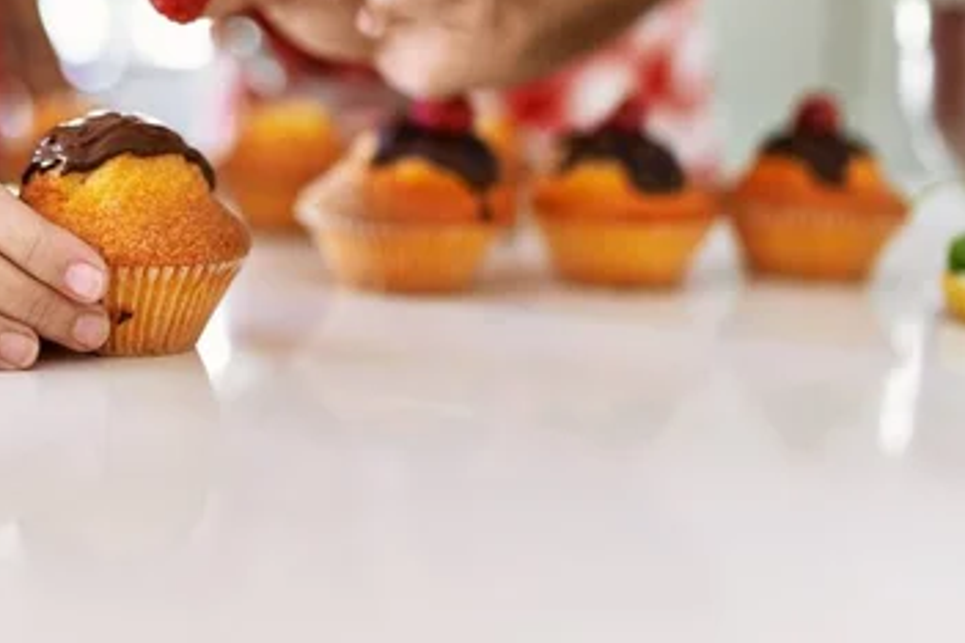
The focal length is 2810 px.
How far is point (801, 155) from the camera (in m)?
1.09
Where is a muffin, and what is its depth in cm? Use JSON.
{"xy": [141, 226], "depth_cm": 85.3}
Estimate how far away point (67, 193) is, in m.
0.86
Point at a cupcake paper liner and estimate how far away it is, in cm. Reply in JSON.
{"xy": [400, 251], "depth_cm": 100.4}
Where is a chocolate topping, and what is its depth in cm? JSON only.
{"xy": [108, 144], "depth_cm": 86.3}
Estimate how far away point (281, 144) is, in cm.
117.9
